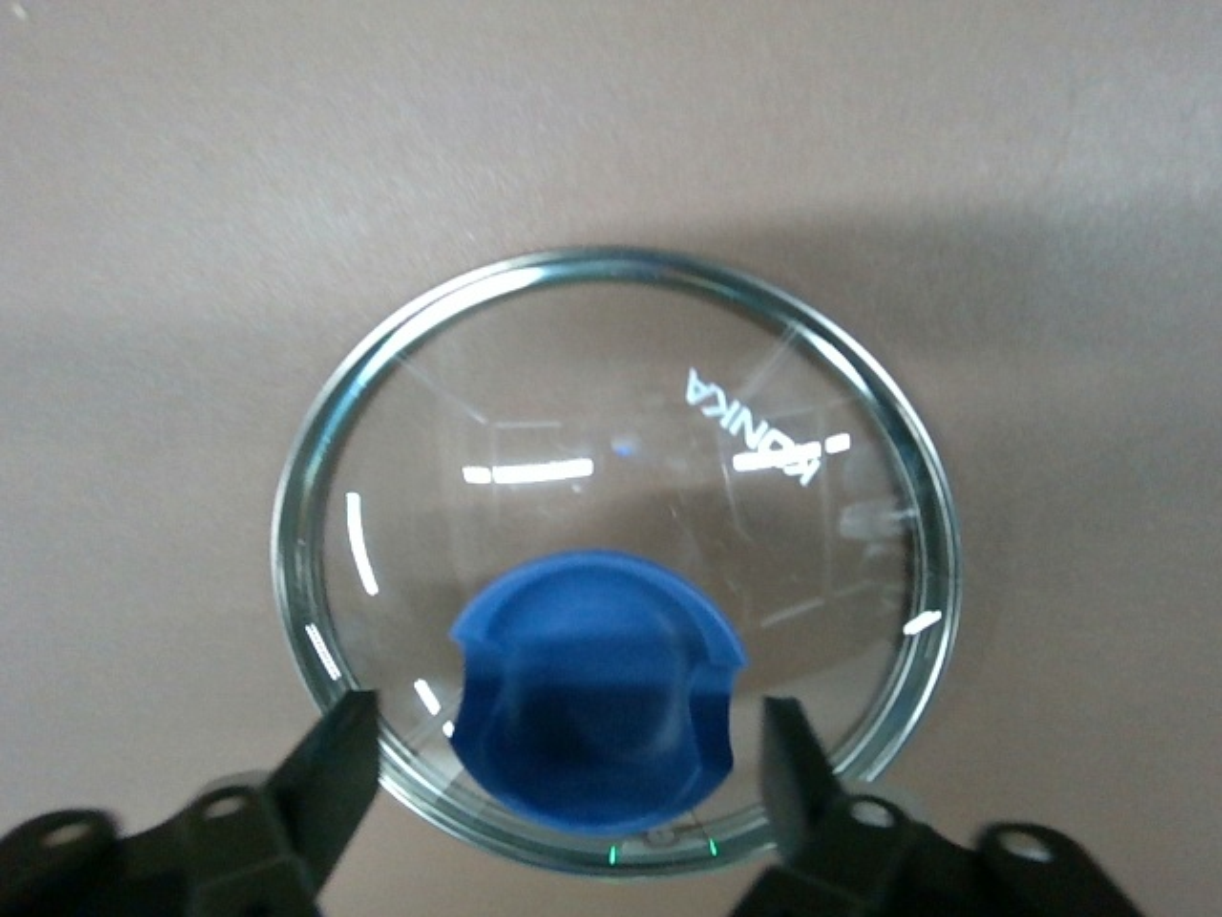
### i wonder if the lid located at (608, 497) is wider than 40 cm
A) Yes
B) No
B

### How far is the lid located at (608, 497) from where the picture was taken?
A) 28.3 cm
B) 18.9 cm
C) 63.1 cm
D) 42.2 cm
B

